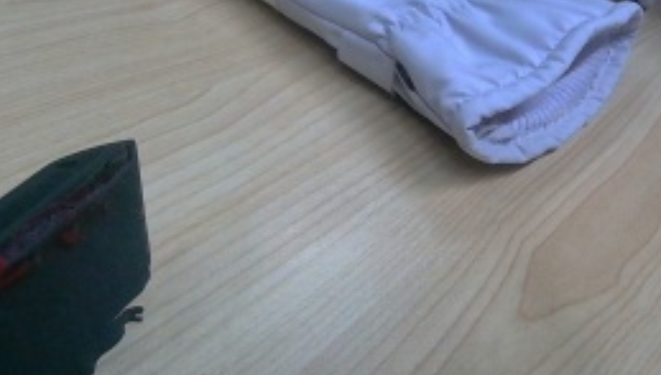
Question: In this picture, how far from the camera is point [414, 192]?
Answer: The distance between the lens and point [414, 192] is 0.174 m.

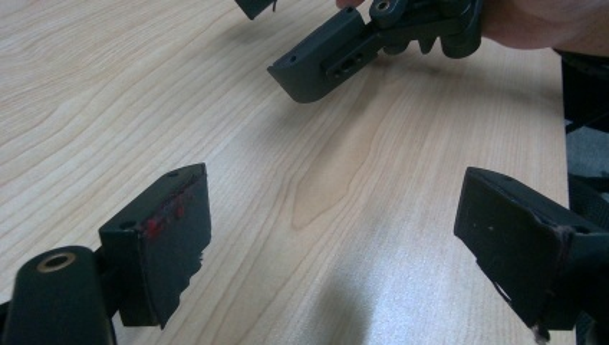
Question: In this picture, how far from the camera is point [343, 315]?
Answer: The distance between the lens and point [343, 315] is 0.117 m.

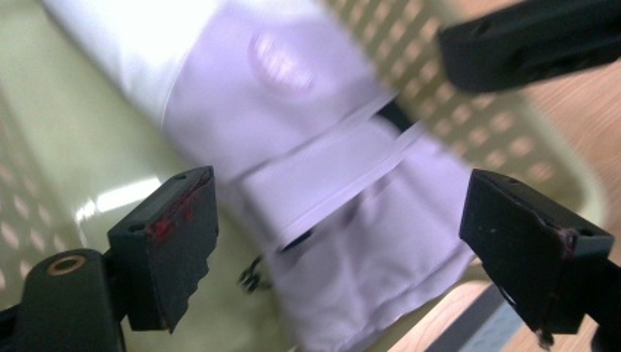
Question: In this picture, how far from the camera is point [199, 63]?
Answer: The distance between the lens and point [199, 63] is 0.129 m.

